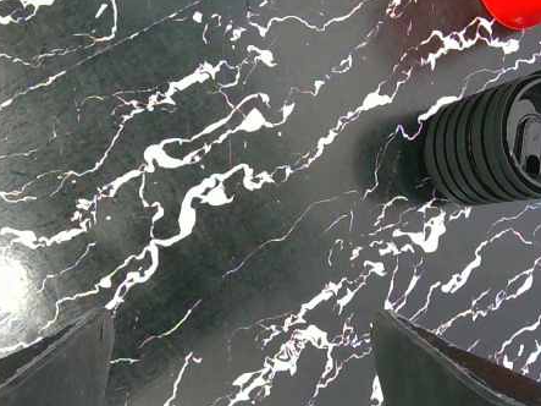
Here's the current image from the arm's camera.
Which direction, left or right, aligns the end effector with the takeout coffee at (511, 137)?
right

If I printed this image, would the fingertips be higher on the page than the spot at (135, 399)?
yes

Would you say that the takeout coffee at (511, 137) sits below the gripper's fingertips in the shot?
no

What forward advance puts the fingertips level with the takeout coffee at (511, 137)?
19.8 cm

